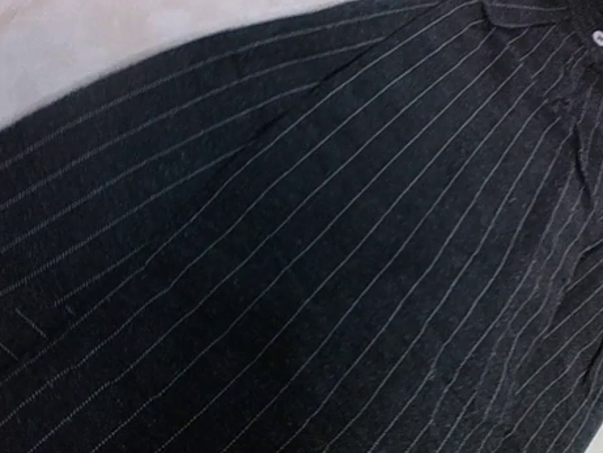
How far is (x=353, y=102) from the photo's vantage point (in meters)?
0.18

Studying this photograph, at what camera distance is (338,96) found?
177mm

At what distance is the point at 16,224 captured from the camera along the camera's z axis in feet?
0.41

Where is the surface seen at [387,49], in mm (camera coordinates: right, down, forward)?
(38, -79, 192)

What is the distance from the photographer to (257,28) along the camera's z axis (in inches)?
6.60

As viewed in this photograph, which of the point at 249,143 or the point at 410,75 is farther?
the point at 410,75

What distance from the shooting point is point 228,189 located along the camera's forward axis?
15.4cm

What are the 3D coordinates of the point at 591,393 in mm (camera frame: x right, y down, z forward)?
(153, 85, 198)

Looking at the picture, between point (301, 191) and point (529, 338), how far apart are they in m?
0.12

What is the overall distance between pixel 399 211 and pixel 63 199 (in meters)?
0.12

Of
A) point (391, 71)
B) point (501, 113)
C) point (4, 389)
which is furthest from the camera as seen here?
point (501, 113)

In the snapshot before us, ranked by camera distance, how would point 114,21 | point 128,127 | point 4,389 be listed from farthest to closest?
point 114,21, point 128,127, point 4,389

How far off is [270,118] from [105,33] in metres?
0.08

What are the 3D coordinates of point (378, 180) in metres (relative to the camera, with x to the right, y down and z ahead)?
(0.029, -0.018, 0.174)

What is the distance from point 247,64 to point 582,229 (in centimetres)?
18.7

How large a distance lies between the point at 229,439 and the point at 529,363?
138 mm

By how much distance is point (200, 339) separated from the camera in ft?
0.45

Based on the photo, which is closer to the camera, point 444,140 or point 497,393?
point 497,393

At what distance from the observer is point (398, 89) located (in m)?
0.19

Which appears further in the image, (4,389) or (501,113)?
(501,113)

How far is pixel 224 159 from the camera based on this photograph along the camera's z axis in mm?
158

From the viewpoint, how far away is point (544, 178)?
210 millimetres
